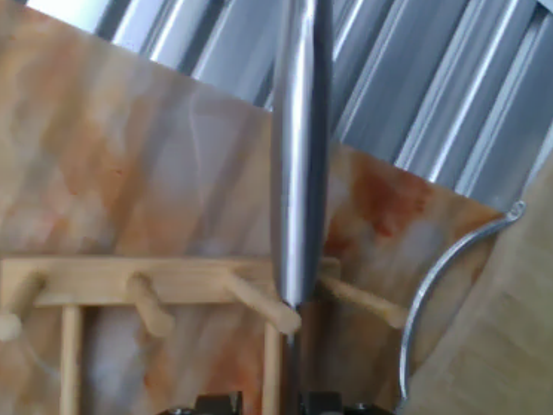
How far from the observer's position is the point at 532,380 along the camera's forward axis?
14.34 inches

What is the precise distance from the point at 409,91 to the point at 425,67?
0.016 m

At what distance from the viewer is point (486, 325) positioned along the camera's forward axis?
1.165 feet

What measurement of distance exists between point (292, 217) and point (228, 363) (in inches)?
4.70

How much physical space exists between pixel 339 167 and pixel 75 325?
14.9 centimetres

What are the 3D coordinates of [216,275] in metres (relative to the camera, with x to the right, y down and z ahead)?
(-0.028, 0.032, 0.315)

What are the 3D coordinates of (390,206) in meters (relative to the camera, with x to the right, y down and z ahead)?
(0.060, -0.001, 0.354)

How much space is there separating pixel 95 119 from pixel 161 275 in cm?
7.8

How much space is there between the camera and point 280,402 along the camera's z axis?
1.075 ft

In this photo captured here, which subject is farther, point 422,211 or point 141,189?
point 422,211

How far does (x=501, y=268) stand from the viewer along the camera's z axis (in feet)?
1.173

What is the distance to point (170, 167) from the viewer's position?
1.049 ft

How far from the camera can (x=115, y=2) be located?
312mm

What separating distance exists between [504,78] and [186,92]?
17.7 cm

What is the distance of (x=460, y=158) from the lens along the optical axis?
366 mm

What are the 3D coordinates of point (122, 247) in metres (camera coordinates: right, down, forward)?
(-0.072, 0.019, 0.315)

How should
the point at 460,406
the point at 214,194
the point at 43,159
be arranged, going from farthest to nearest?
the point at 460,406 → the point at 214,194 → the point at 43,159

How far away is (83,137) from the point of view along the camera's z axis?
308mm

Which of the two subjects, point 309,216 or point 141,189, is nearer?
point 309,216

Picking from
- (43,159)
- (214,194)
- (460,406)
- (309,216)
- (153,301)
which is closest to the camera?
(309,216)

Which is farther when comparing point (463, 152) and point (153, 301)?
point (463, 152)

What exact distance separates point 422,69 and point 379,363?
0.158m

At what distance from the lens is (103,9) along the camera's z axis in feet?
1.020
